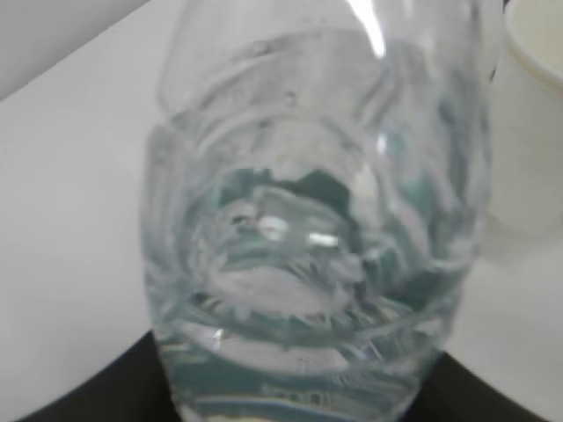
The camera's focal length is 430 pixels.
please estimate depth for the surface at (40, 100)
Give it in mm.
350 millimetres

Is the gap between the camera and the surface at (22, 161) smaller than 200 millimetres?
No

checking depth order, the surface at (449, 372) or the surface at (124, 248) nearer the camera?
The surface at (449, 372)

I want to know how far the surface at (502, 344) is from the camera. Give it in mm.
206 millimetres

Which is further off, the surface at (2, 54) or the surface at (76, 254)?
The surface at (2, 54)

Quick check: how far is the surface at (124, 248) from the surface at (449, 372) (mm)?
220 millimetres

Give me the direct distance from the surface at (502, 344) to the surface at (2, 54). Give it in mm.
432 millimetres

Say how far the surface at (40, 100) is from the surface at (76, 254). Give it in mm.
160 millimetres

